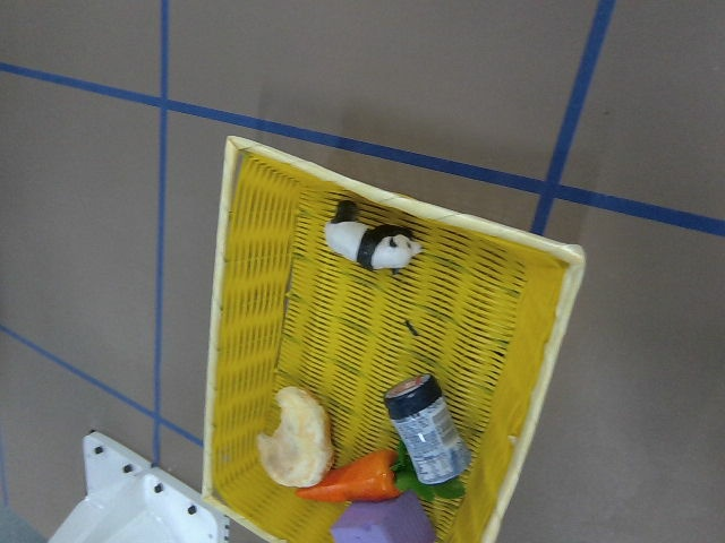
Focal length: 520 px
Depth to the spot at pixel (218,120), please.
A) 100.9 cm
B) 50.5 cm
B
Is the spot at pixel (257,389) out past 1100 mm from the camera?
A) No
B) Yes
A
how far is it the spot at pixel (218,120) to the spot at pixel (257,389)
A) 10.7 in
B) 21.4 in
A
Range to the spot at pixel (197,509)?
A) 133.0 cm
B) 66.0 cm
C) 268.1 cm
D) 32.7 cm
B
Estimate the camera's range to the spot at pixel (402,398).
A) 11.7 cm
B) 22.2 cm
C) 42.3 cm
C
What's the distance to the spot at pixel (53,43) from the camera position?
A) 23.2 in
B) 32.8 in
A
